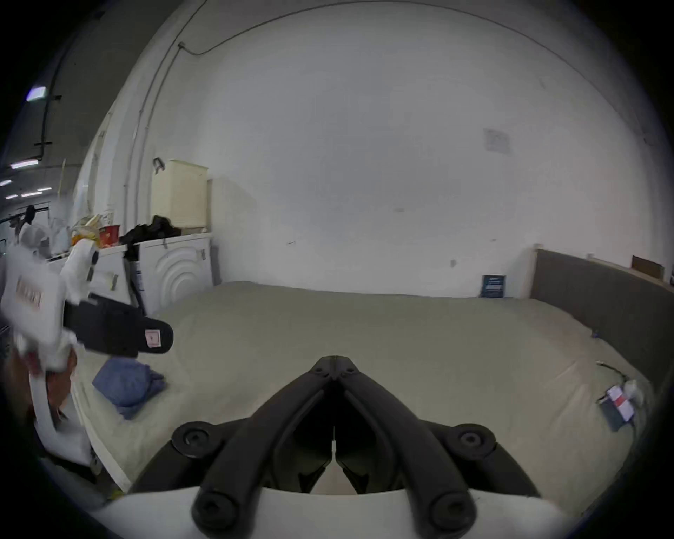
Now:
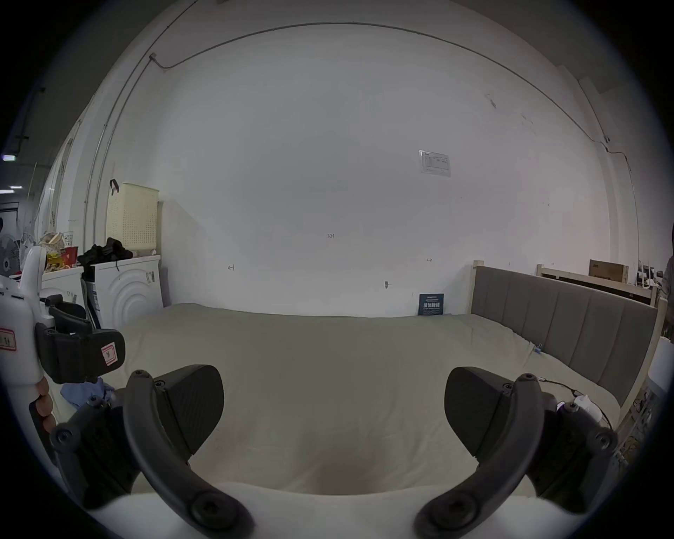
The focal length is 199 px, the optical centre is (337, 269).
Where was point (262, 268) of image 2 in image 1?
[325, 243]
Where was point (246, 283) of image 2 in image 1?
[306, 259]
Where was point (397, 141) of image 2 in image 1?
[458, 118]
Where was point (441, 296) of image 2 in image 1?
[503, 278]
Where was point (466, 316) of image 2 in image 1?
[527, 300]
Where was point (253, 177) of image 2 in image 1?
[313, 151]
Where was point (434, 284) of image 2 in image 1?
[496, 266]
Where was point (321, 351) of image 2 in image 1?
[399, 328]
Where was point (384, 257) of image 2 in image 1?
[451, 235]
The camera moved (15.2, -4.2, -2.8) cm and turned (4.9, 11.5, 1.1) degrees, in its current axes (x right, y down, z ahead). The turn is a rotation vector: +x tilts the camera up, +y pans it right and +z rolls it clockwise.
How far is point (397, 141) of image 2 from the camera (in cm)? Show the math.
In image 1: (458, 118)
Lens distortion: too large to triangulate
Depth ≈ 105.9 cm
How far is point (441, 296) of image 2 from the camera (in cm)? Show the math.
In image 1: (503, 278)
Lens distortion: too large to triangulate
Depth ≈ 116.5 cm
